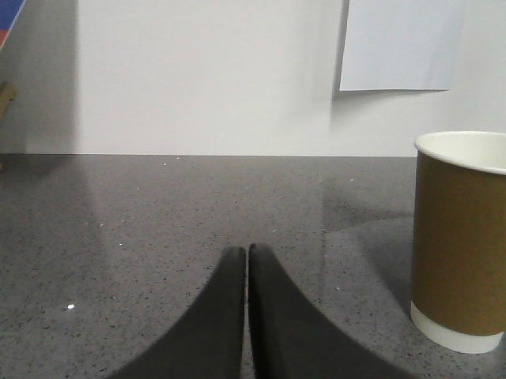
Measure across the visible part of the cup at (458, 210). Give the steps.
Real size ≈ 15.0 cm
Edges: (458, 131), (458, 351)
Size in the image = 351 - 131 = 220 px
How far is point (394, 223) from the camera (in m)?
0.431
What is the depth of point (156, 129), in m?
0.660
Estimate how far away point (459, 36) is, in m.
0.605
